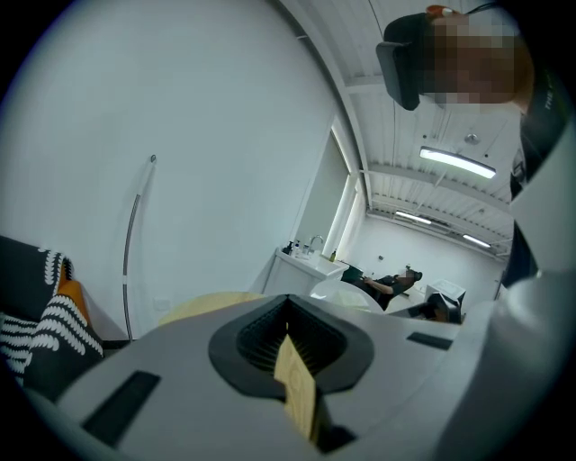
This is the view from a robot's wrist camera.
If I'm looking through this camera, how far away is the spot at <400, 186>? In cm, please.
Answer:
around 256.3 cm
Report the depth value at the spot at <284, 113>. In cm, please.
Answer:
around 76.2 cm
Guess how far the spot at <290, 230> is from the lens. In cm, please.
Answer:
around 119.9 cm
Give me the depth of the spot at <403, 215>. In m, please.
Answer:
around 3.244 m
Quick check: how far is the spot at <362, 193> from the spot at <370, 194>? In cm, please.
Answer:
around 33.3 cm
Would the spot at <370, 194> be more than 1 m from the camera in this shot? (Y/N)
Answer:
Y
